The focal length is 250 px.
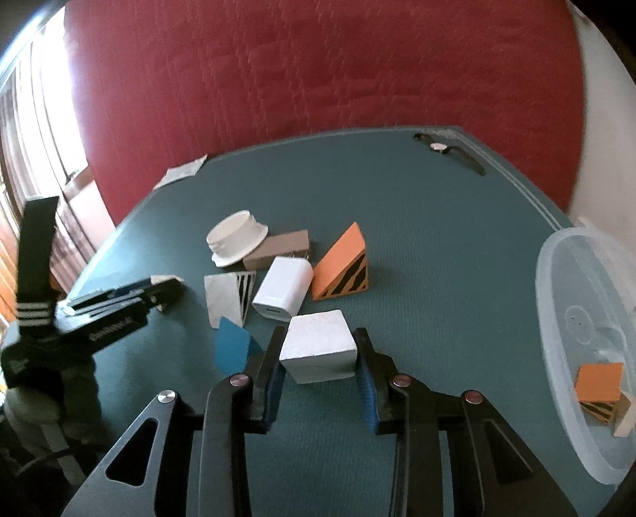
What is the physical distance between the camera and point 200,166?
507mm

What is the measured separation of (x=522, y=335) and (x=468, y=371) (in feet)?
0.17

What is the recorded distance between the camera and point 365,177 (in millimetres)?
302

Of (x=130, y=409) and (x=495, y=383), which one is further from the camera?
(x=130, y=409)

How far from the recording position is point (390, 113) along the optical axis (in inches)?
17.72

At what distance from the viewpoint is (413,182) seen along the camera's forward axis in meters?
0.28

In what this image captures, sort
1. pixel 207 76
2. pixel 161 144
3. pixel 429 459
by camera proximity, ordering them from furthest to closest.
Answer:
1. pixel 161 144
2. pixel 207 76
3. pixel 429 459

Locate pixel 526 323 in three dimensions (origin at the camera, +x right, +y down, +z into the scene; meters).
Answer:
(0.148, 0.038, 0.125)

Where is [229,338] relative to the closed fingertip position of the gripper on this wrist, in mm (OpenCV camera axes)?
(-57, 6, 15)

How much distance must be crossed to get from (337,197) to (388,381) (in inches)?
9.26

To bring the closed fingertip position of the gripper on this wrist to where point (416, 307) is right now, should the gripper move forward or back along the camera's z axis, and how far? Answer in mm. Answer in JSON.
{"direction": "forward", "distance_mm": 29}

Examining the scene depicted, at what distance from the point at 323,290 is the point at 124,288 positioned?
0.597ft

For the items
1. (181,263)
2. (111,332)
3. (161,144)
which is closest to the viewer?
(111,332)

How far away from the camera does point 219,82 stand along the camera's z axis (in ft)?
1.37

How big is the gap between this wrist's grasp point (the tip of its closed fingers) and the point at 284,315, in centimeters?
4.0

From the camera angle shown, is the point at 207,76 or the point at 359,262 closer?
the point at 359,262

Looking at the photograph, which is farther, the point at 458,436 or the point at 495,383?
the point at 495,383

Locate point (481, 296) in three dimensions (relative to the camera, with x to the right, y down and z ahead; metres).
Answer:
(0.120, 0.019, 0.151)

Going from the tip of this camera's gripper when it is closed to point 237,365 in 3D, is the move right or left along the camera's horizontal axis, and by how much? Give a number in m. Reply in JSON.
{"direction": "left", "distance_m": 0.051}

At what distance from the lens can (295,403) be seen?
127mm

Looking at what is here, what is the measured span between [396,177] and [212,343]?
279mm

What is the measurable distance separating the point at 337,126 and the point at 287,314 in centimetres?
48.8

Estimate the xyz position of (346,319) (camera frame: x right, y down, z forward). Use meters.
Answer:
(0.019, 0.033, 0.162)

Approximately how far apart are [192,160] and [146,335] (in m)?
0.55

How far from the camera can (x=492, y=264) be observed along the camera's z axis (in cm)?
16.8

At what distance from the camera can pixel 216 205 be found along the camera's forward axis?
33.3 centimetres

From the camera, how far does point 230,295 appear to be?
17.2cm
